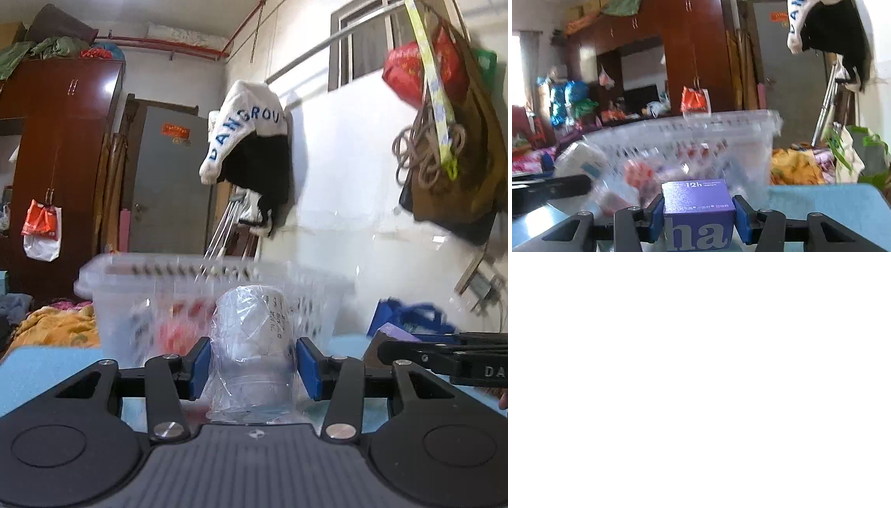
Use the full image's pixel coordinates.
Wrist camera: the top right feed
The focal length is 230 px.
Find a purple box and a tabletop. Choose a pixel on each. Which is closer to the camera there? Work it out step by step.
Purple box: at (698, 215), depth ≈ 11.8 cm
Tabletop: at (840, 216), depth ≈ 24.2 cm
Compare the depths: 11.8 < 24.2
Answer: purple box
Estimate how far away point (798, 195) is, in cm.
32.5
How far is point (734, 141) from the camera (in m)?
0.232
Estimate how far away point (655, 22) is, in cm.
252.8
